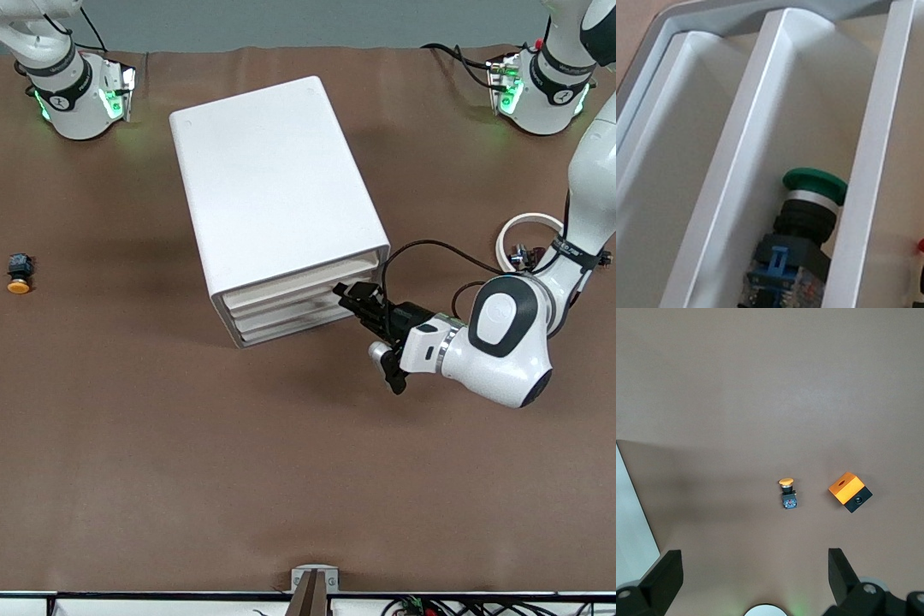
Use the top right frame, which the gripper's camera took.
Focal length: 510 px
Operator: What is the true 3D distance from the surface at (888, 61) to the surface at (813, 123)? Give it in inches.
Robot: 3.2 in.
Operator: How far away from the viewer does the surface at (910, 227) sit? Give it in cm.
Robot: 25.1 cm.
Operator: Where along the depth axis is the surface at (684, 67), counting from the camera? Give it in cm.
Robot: 30.4 cm.
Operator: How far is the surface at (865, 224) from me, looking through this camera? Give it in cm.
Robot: 18.7 cm.
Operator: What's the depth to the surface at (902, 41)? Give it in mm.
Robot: 233 mm.
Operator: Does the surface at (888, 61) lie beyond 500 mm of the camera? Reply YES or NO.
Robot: NO.
